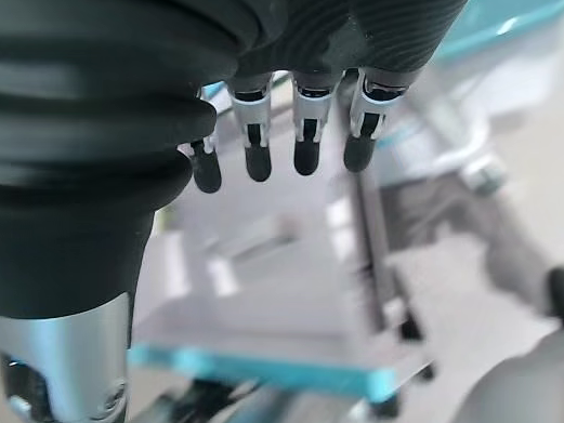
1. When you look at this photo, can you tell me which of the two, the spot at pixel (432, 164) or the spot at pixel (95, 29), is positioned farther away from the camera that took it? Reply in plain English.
Comparing the spot at pixel (95, 29) and the spot at pixel (432, 164), the more distant object is the spot at pixel (432, 164).
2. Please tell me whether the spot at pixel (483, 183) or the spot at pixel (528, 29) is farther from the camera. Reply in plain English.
When the spot at pixel (483, 183) and the spot at pixel (528, 29) are compared by camera distance, the farther is the spot at pixel (483, 183).
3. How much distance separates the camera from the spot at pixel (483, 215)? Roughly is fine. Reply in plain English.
The estimated depth of the spot at pixel (483, 215) from the camera is 821 millimeters.
